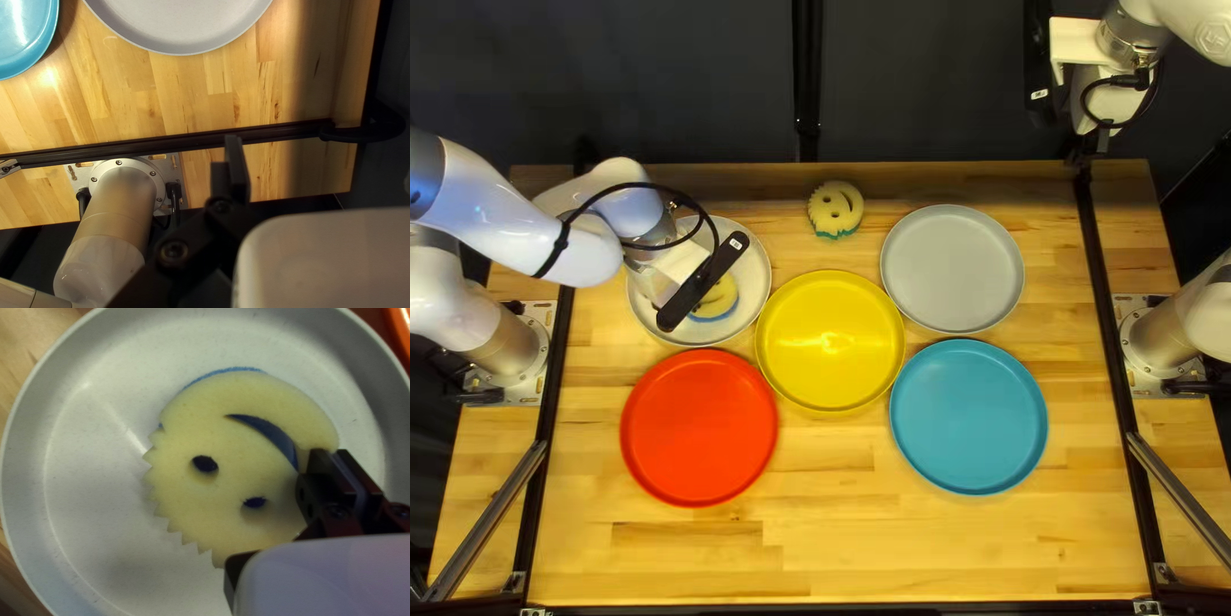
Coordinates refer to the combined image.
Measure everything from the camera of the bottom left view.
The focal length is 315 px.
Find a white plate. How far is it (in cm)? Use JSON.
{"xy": [77, 516], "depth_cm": 20.8}
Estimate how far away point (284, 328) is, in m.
0.174
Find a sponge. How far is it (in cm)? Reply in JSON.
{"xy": [237, 480], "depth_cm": 16.3}
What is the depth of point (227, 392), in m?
0.144
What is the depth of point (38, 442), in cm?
18.8
